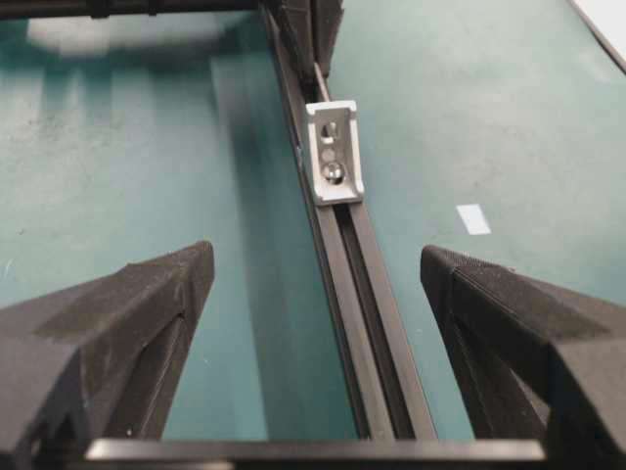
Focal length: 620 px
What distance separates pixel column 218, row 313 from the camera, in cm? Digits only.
24.4

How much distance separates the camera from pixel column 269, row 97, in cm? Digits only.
33.2

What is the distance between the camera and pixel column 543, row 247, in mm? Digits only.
276

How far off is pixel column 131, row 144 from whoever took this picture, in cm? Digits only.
30.3

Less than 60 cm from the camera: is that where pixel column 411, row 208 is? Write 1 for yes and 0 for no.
1

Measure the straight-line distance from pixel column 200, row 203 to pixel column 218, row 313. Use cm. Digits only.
6.0

